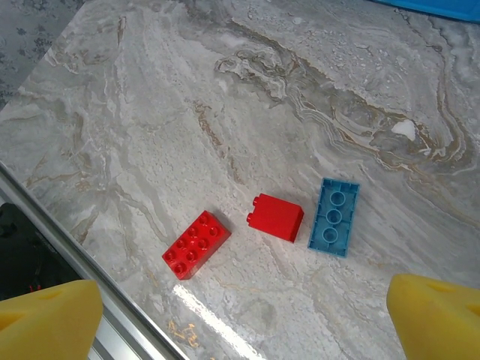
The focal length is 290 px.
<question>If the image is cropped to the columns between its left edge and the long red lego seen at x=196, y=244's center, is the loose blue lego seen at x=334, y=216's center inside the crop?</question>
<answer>No.</answer>
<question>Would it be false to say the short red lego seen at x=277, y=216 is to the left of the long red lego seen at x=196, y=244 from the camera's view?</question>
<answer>Yes.</answer>
